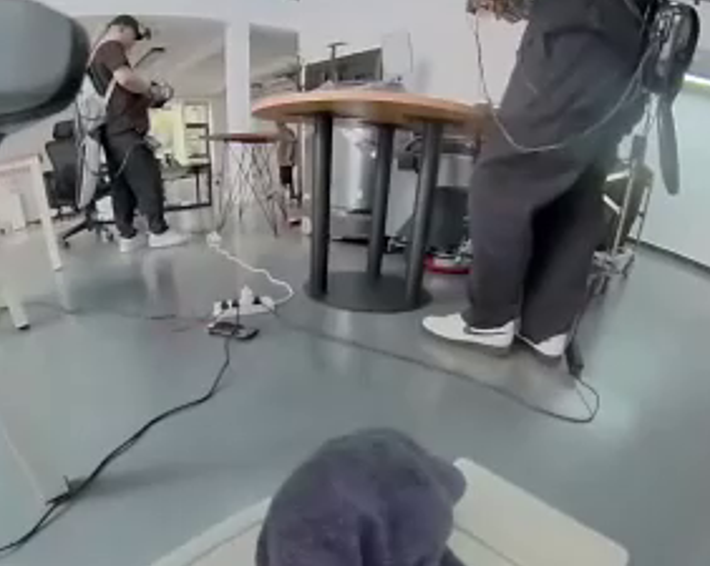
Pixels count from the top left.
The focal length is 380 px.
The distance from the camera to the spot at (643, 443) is 82cm.
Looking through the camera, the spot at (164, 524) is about 49cm away.
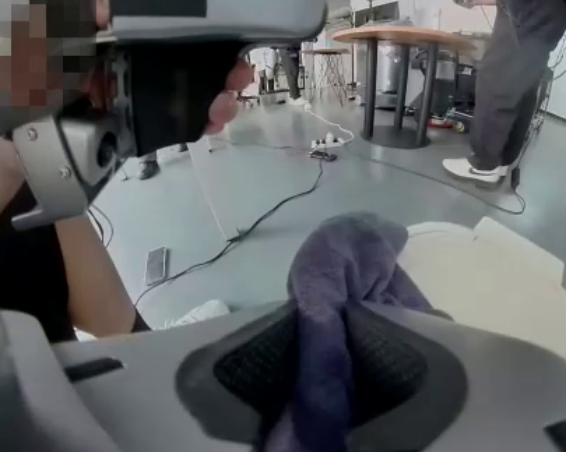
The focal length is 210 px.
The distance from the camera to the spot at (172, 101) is 9cm.
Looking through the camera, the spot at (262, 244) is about 75cm away.
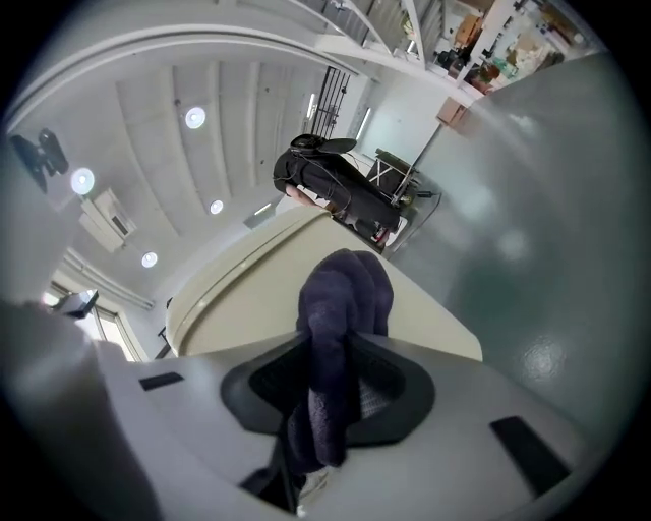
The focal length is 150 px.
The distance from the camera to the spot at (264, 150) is 557cm.
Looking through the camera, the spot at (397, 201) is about 161cm away.
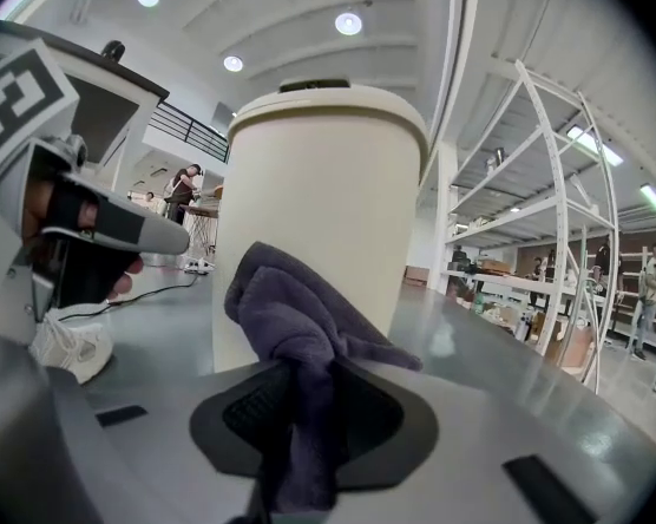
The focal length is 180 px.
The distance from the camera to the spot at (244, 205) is 13cm.
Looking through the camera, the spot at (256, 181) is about 13cm away.
